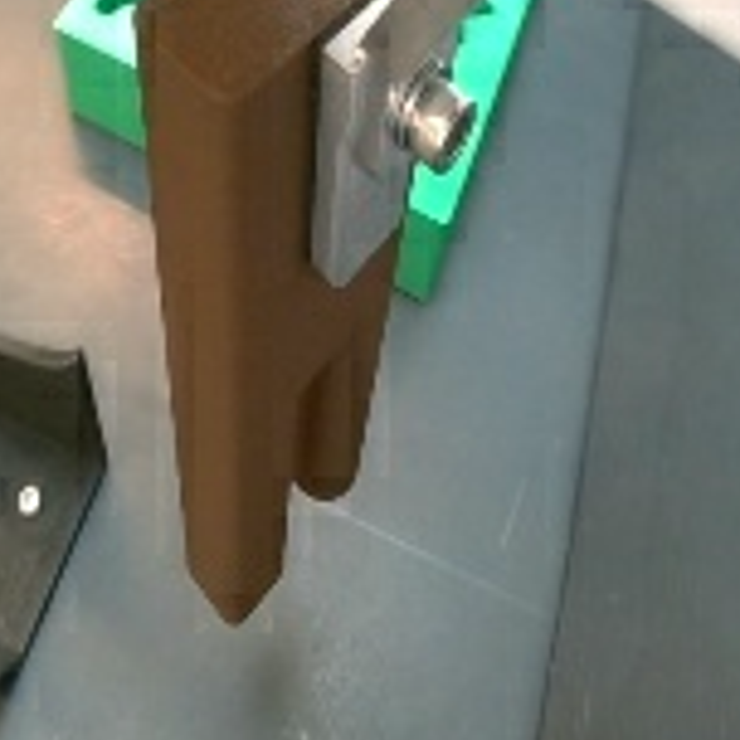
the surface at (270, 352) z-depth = 159 mm
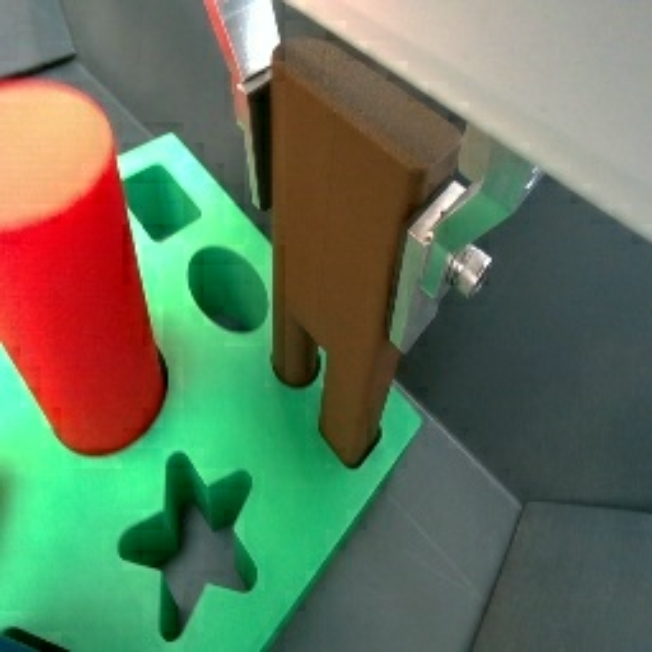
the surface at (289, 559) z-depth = 171 mm
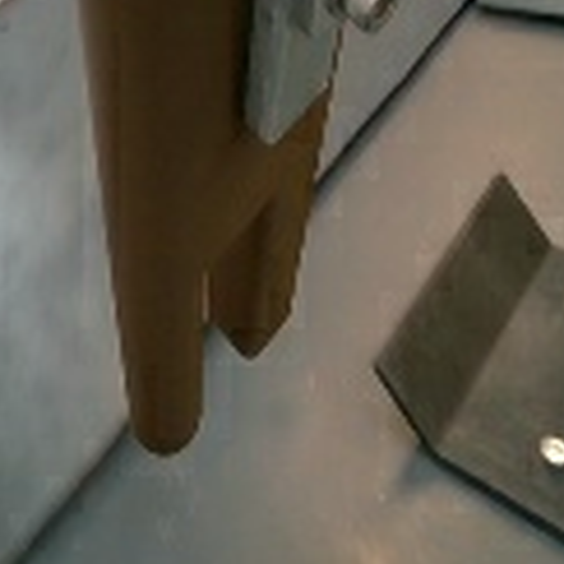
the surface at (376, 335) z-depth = 413 mm
